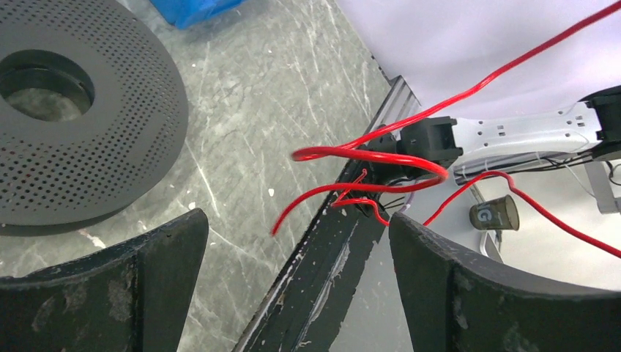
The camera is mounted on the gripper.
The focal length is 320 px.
Estimate depth: the surface at (259, 195). (in millimeters)
=> Estimated at 399 millimeters.
For this image, determine the depth of the surface at (370, 250). (in millimeters)
=> Looks like 509 millimeters.
Please tell me the depth of the surface at (248, 191) as seen from the camera. (in millimeters)
=> I'd say 389 millimeters.
What's the camera depth reading for the surface at (101, 202)? (in millimeters)
=> 225 millimeters.
So how far away from us is the surface at (581, 67) in this picture? (in millimeters)
=> Roughly 579 millimeters from the viewpoint.
Distance between the surface at (414, 56) and the surface at (259, 195) please
(in millimeters)
=> approx 516 millimeters
